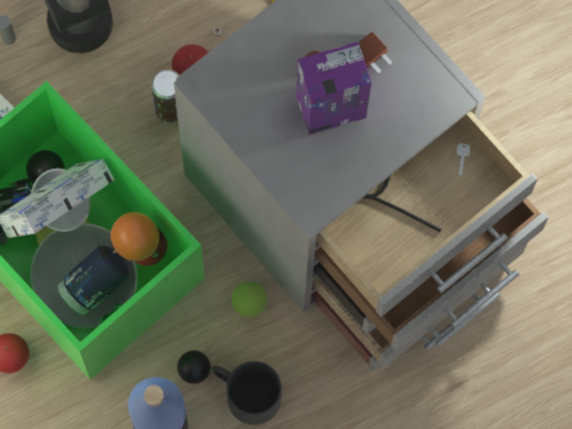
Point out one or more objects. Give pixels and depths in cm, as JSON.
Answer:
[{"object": "ball", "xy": [194, 366], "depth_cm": 358.9}]

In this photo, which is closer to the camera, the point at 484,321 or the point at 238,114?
the point at 238,114

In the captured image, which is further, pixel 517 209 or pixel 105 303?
pixel 105 303

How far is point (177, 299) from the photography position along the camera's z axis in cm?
365.8

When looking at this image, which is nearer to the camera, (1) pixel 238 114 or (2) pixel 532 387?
(1) pixel 238 114

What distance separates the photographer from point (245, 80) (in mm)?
3288

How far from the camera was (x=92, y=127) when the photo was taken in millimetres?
3763

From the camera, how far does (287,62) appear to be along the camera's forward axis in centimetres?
329.7

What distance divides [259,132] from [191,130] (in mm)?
188

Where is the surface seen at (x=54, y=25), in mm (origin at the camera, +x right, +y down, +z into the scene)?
(-405, -331, 3777)

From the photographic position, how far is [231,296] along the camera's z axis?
3681 millimetres

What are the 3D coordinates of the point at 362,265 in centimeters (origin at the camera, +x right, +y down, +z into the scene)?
(11.7, 7.9, 330.0)

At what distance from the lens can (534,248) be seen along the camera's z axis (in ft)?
12.172

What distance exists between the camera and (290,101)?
3.279 metres

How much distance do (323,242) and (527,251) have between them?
22.19 inches

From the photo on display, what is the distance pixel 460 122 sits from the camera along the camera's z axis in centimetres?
336.4

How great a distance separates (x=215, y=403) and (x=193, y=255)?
0.945 feet

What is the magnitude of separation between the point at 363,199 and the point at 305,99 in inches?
9.02
